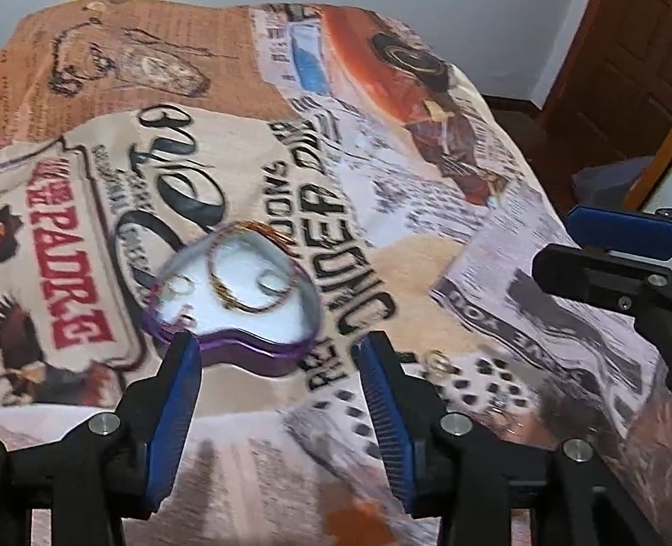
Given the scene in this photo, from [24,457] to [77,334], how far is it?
163 mm

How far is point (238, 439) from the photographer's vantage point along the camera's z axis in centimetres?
20.8

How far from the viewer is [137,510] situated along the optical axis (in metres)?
0.06

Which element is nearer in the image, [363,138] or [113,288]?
[113,288]

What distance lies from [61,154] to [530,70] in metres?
2.25

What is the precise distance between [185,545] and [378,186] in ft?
1.06

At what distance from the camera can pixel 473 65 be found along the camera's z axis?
174.4 centimetres

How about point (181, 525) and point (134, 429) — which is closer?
point (134, 429)

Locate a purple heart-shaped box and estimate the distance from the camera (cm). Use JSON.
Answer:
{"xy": [240, 296], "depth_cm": 25.0}

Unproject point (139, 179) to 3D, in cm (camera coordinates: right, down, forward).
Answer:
(-14.8, -7.0, 29.1)

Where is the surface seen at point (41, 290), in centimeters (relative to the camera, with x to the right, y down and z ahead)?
(-17.7, 1.5, 21.3)

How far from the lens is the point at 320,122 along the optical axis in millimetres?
422

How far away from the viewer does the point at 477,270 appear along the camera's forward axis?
0.34 metres

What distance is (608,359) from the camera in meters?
0.31

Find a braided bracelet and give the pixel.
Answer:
[261, 268]

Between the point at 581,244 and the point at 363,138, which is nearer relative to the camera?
the point at 581,244

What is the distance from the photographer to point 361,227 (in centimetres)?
35.3

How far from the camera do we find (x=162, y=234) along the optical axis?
0.28m

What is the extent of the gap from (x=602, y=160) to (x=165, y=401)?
2.16 metres
